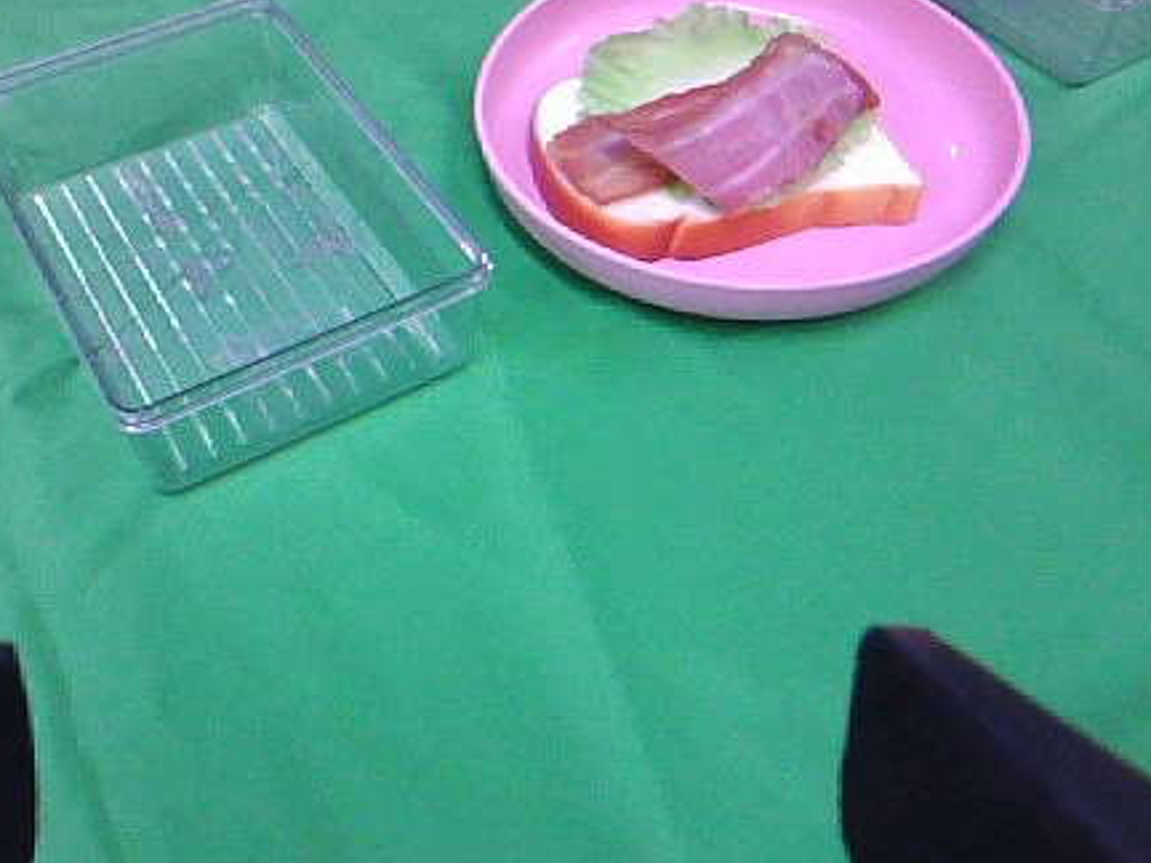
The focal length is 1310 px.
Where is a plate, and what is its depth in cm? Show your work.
Position in the image: (947, 86)
Edges: (478, 131), (1029, 131)
Size in pixels = 1029 − 478 = 551 px
Real size ≈ 20.7 cm
Depth = focal length × real size ÷ size in pixels = 1310 × 20.7 ÷ 551 = 49.2 cm
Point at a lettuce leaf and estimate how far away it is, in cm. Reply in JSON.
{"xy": [696, 46], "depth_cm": 54.2}
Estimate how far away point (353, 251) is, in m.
0.508
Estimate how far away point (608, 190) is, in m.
0.490
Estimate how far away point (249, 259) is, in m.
0.508
